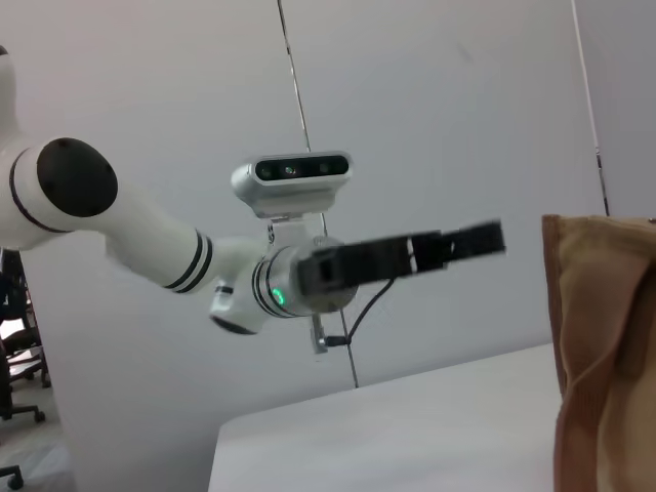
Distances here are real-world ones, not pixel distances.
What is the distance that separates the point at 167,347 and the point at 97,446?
6.36 inches

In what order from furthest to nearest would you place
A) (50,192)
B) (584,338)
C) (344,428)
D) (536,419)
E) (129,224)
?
(344,428) → (536,419) → (129,224) → (50,192) → (584,338)

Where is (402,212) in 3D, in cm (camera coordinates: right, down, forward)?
(9.4, -4.9, 86.7)

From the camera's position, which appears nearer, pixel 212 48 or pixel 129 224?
pixel 129 224

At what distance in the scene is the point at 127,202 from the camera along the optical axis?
46.9 centimetres

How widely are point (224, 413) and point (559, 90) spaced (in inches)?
25.46

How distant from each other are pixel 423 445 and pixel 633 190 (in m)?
0.460

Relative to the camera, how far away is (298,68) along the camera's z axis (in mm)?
838

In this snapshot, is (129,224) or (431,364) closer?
(129,224)

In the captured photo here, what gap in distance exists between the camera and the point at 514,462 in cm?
56.4

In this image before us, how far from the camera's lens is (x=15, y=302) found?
3.042 metres

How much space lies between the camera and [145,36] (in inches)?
32.09

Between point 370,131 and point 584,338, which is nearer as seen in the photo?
point 584,338

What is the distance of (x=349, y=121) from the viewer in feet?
2.787

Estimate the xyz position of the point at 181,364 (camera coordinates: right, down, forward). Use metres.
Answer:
(-0.209, 0.160, 0.851)

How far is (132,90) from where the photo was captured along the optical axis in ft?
2.687

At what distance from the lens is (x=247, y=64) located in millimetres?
831

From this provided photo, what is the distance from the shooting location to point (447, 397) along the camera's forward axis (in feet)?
2.492

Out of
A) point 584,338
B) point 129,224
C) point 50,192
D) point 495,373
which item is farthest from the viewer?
point 495,373

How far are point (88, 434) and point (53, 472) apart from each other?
1738mm

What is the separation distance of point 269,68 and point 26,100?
1.029 ft

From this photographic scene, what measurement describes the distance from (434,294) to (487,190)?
166mm

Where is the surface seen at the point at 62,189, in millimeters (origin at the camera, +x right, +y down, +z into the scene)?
(-185, -39, 423)
